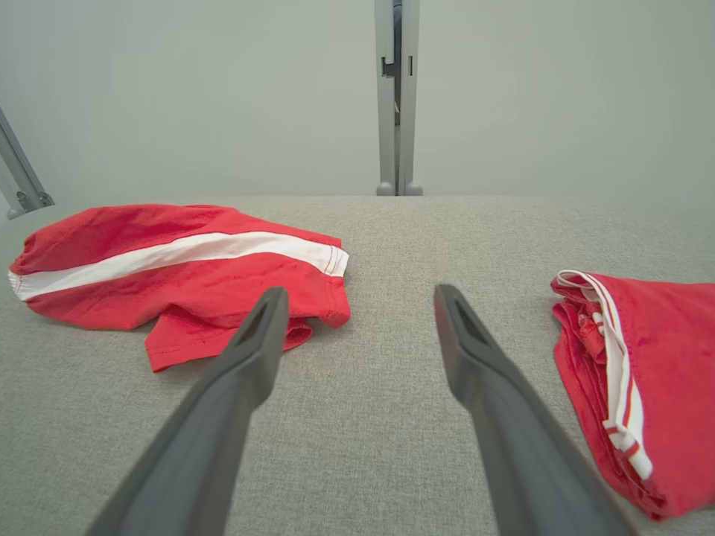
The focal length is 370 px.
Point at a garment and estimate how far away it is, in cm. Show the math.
Location: (133, 263)
Opposite edges: (14, 292), (343, 283)
Size in pixels = √((343 − 14)² + (292 − 283)²) = 329 px
Actual size ≈ 29.5 cm
Distance = focal length × actual size ÷ size in pixels = 370 × 29.5 ÷ 329 = 33.2 cm
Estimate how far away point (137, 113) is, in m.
0.885
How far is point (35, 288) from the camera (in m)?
0.319
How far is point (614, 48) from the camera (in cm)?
65.4
